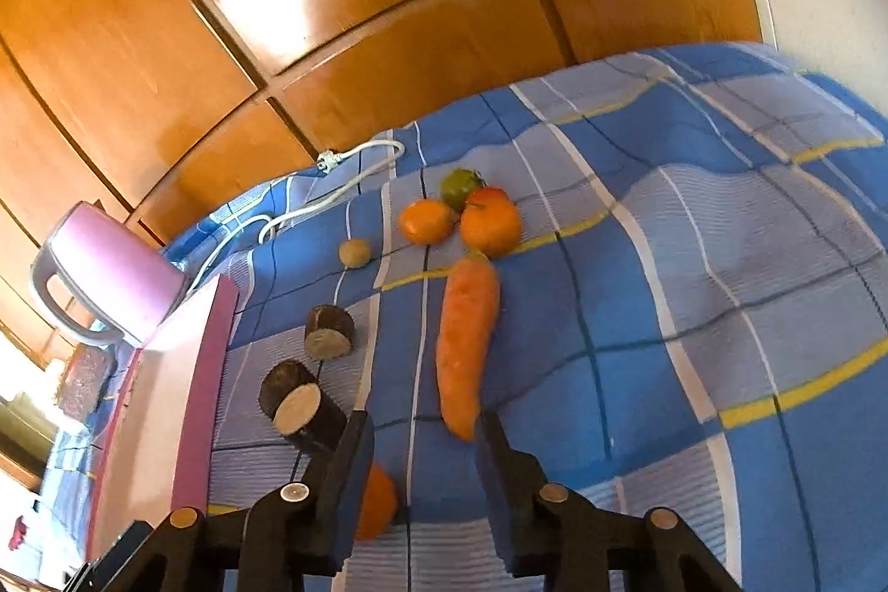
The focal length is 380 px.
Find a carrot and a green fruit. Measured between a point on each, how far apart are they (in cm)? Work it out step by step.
Carrot: at (469, 311), depth ≈ 18.5 cm
Green fruit: at (459, 184), depth ≈ 26.9 cm
Gap across the image ≈ 9.7 cm
Depth gap = 26.9 − 18.5 = 8.4 cm
Distance = √(gap across the image² + depth gap²) = √(9.7² + 8.4²) = 12.8 cm
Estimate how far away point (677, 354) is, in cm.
13.2
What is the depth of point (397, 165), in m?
0.39
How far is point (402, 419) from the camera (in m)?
0.19
